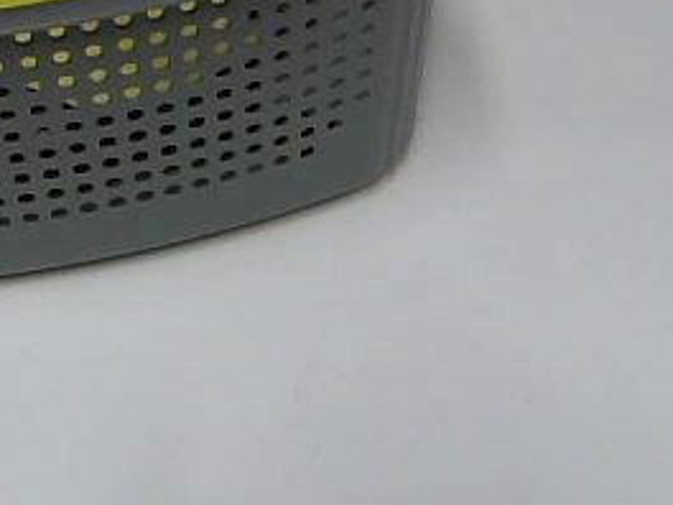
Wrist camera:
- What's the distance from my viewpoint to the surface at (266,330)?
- 43.3 cm.
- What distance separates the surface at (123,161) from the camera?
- 41.0 cm.
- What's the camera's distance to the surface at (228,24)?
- 37.9 cm.
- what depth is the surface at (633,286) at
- 44.1 cm.
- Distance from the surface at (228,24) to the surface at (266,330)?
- 11.0 cm.
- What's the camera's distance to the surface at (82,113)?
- 38.8 cm.
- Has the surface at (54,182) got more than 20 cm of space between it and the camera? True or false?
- True.
